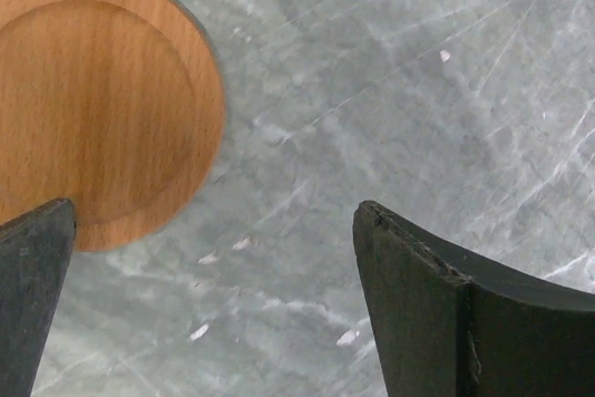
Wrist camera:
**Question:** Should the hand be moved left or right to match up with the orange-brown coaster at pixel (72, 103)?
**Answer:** left

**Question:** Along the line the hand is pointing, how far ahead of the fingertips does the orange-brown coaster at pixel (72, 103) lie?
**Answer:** 2.6 centimeters

